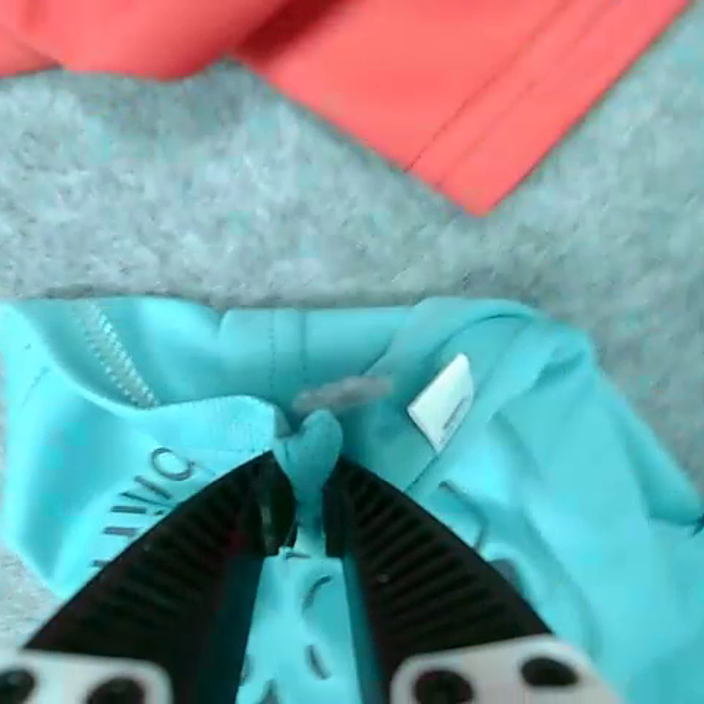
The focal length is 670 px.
Where would the sewn label be in the camera's coordinate system (x right, y down, z forward)? Give x, y, z in millimeters.
=> (24, 11, 144)
